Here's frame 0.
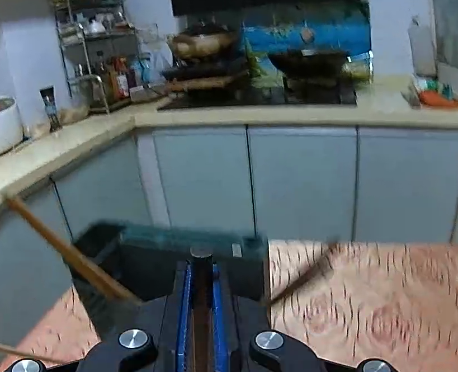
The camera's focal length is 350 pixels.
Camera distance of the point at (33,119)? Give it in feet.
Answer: 4.0 ft.
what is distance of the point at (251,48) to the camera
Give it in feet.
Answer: It's 5.1 ft away.
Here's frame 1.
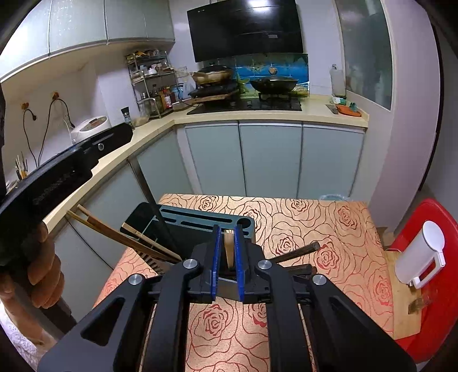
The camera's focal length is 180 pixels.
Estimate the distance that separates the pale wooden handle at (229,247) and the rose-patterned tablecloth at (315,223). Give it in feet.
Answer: It's about 1.2 ft.
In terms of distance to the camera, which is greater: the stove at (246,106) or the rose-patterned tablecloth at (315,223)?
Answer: Looks like the stove.
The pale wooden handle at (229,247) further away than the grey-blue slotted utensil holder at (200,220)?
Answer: No
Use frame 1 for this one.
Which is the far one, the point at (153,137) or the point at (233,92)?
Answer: The point at (233,92) is deeper.
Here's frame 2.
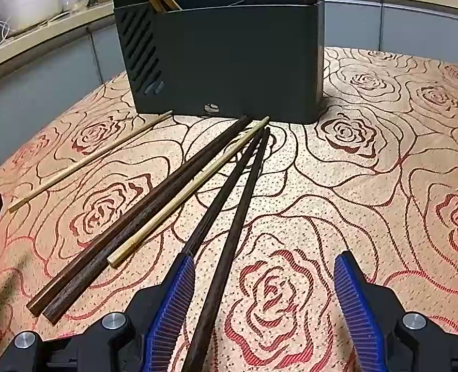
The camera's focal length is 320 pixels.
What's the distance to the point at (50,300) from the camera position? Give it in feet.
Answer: That's 0.5 ft.
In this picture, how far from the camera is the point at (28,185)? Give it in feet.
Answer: About 0.9 ft.
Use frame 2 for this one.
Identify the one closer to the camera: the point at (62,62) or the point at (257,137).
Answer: The point at (257,137) is the nearer one.
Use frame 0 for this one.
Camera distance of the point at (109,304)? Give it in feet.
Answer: It's roughly 1.1 ft from the lens.
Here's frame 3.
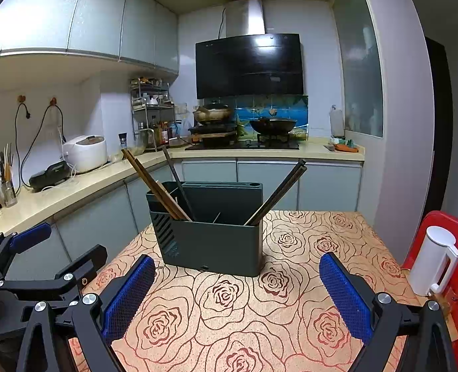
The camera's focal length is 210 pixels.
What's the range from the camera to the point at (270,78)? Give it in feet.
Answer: That's 4.6 ft.
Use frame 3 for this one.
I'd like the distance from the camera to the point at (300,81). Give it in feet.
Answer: Close to 4.4 ft.
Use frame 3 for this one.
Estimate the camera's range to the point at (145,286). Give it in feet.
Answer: Its depth is about 0.3 ft.
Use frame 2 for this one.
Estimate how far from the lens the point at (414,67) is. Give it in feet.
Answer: It's roughly 1.4 ft from the lens.
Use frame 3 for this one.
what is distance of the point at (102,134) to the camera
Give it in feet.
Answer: I'd say 3.8 ft.
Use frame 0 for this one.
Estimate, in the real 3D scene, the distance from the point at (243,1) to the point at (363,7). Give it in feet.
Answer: The distance is about 1.8 ft.
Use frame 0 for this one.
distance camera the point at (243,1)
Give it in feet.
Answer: That's 4.5 ft.
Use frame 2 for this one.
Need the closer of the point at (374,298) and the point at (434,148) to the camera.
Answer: The point at (374,298) is the nearer one.
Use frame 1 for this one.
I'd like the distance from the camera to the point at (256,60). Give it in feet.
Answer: Roughly 3.7 ft from the viewpoint.
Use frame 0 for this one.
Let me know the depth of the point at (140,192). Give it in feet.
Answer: I'd estimate 4.4 ft.
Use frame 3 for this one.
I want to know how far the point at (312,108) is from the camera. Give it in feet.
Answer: Maybe 4.8 ft.
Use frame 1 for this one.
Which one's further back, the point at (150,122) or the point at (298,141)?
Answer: The point at (150,122) is the farther one.
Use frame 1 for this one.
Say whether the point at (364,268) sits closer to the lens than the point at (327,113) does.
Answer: Yes
